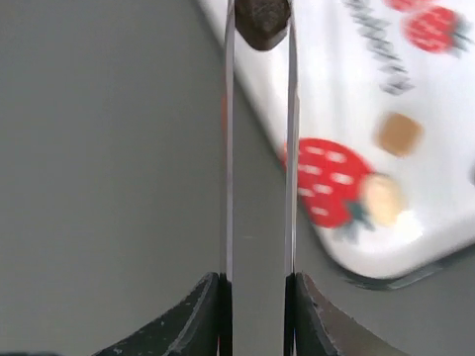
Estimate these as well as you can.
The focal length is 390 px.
Input: If the photo were rotated 90 degrees clockwise, would the caramel square at <399, 133> appear above or below the dark chocolate at <262, 9>?
Output: Below.
Input: In the picture, is moving to the caramel square at <399, 133> from the centre a move away from or towards the right edge?
Output: Towards.
Input: Suppose the wrist-camera picture is spun 180 degrees. Of the dark chocolate at <262, 9> or the caramel square at <399, 133>, which ends up closer to the image's top?
Output: The caramel square.
